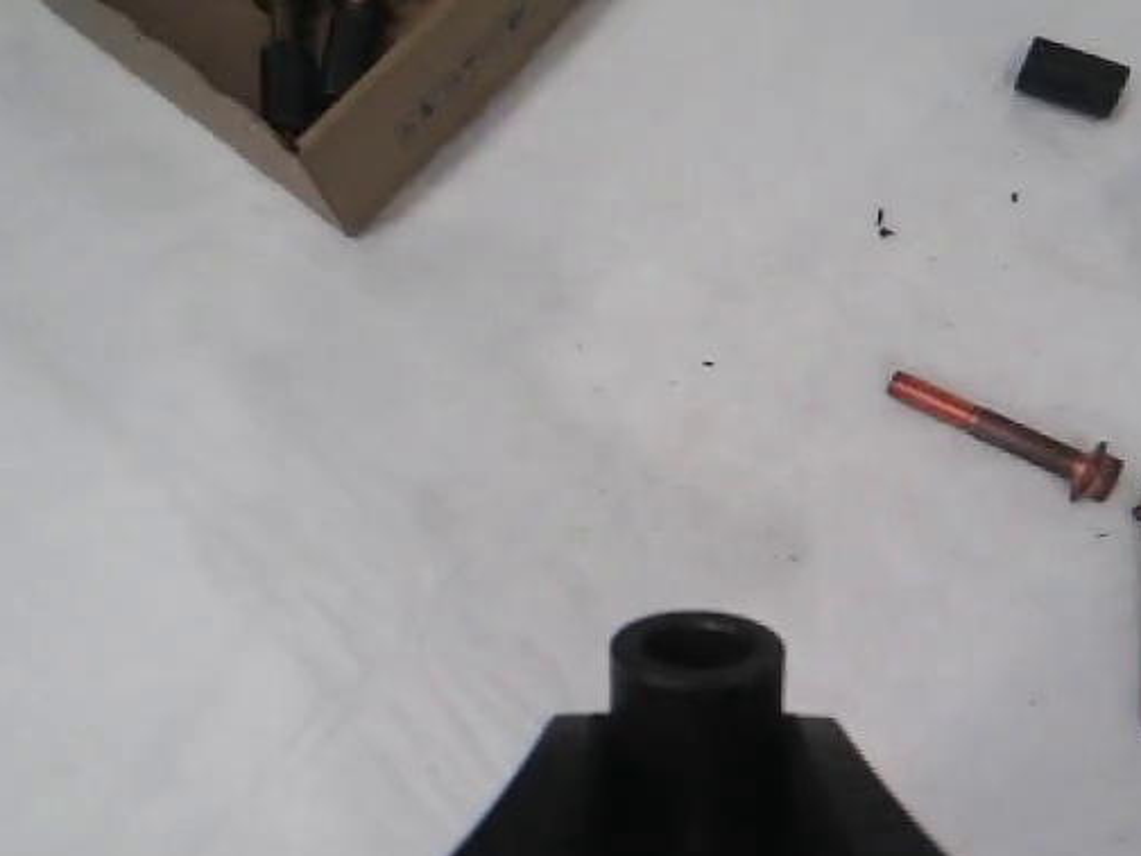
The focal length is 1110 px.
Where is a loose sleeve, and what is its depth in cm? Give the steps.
Location: (1069, 75)
Opposite edges: (1021, 61), (1121, 97)
Span in pixels = √((1121 - 1021)² + (97 - 61)²) = 106 px
Actual span ≈ 3.4 cm
Distance = focal length · actual span / span in pixels = 1110 · 3.4 / 106 = 35.6 cm
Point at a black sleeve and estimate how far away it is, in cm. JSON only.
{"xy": [700, 850], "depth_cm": 10.6}
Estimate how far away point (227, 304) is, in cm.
36.5
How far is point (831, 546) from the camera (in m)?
0.34
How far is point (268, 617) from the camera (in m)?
0.34
